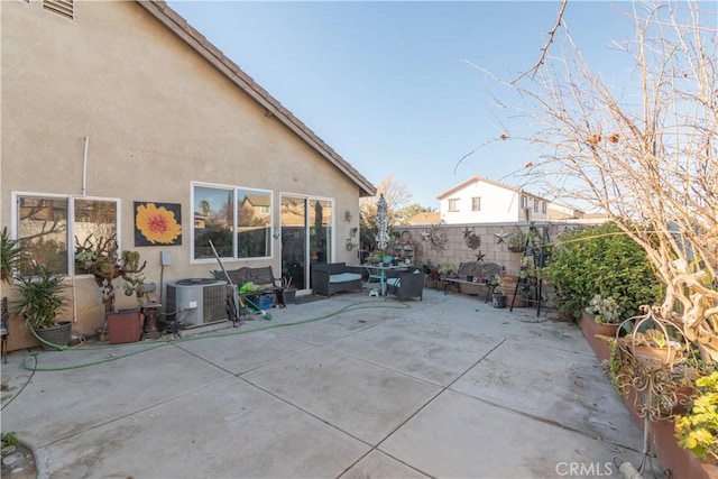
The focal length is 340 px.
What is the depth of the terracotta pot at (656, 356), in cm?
243.7
